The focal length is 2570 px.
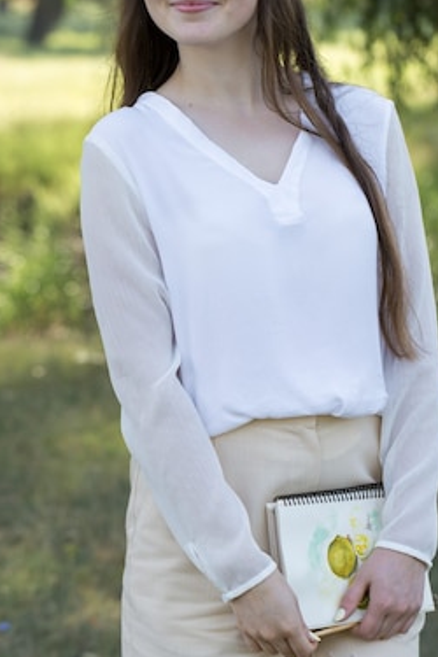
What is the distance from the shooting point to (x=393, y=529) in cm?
383

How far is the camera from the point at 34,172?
80.4 ft

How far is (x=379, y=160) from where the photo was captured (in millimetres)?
4016

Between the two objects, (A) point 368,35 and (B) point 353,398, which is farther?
(A) point 368,35

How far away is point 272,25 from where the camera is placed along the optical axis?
4.04 metres

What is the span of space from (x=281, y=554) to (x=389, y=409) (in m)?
0.34

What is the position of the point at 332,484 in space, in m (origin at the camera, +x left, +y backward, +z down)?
(-0.17, -3.84, 0.23)

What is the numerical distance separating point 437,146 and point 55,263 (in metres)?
7.54

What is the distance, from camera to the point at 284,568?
12.2ft

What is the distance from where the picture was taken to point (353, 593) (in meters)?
3.80

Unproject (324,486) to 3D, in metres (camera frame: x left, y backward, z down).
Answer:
(-0.16, -3.83, 0.23)

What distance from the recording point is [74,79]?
37190mm

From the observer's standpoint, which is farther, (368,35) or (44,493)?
(368,35)

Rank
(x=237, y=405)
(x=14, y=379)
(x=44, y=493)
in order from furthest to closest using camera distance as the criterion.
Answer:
1. (x=14, y=379)
2. (x=44, y=493)
3. (x=237, y=405)

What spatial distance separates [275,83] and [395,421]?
58 centimetres

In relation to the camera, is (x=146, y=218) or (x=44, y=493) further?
(x=44, y=493)

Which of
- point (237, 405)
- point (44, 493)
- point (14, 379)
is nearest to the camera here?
point (237, 405)

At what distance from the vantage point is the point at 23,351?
1404cm

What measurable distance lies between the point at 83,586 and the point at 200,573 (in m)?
4.61

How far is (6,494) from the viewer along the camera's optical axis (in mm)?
9847

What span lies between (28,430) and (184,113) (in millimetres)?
7319

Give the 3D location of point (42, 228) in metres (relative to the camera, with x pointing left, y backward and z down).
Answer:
(1.25, -18.34, -0.71)

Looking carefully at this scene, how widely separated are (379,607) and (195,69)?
2.90ft
